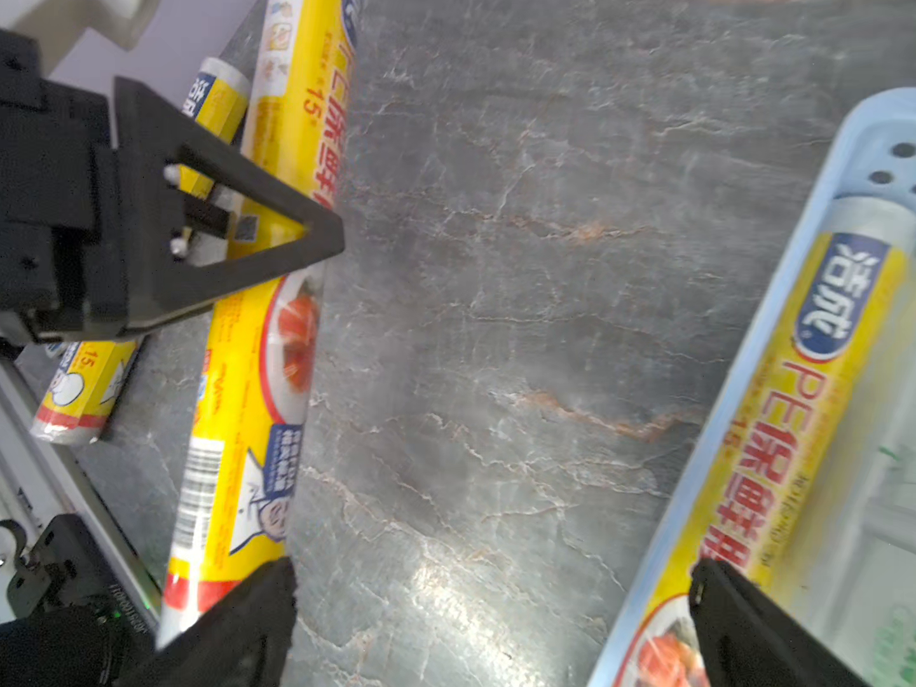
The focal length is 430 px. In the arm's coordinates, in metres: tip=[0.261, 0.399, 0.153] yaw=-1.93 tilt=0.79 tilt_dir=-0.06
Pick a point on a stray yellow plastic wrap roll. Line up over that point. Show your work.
Stray yellow plastic wrap roll: pixel (89, 377)
Going straight down, the gripper lands at: (565, 530)
Error right in the picture ~ -0.339 m
Error up in the picture ~ 0.091 m
Picture right, in the arm's axes = (cos(yaw), sin(yaw)) = (cos(-1.93), sin(-1.93)) = (-0.352, -0.936)
Picture up, in the arm's axes = (-sin(yaw), cos(yaw)) = (0.936, -0.352)
Move = error right * picture right + error up * picture up = -0.339 * (-0.352, -0.936) + 0.091 * (0.936, -0.352) = (0.205, 0.285) m
New position = tip + move = (0.261, 0.399) + (0.205, 0.285) = (0.466, 0.684) m
Distance to move = sqrt(0.205**2 + 0.285**2) = 0.351 m
Lined up before moving (within 0.02 m)? 0.351 >= 0.02, so no
